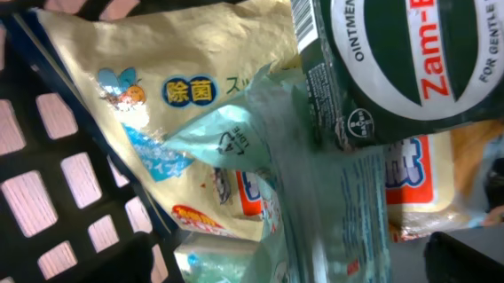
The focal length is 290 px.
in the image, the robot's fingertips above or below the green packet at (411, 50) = below
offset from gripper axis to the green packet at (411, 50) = 4 centimeters right / 6 centimeters up
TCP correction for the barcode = 1 centimeter right, 7 centimeters up
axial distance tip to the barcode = 3 centimeters
